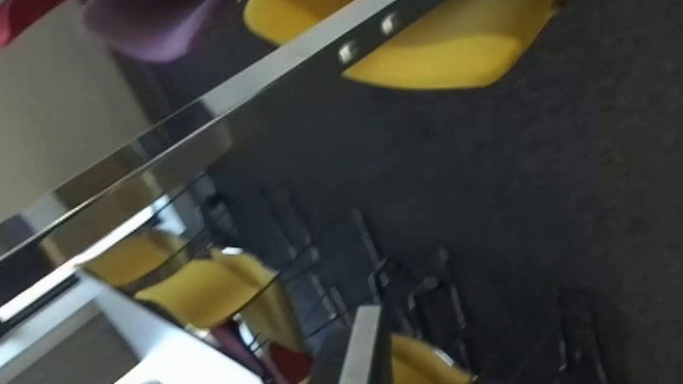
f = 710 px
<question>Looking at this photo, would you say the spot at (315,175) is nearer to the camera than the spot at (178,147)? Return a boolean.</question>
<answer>false</answer>
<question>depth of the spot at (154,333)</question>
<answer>~2.90 meters</answer>
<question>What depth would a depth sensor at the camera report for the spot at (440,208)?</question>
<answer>~2.34 meters</answer>
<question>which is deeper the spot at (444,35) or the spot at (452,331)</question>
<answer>the spot at (452,331)</answer>
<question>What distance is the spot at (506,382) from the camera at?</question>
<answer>~2.67 meters</answer>
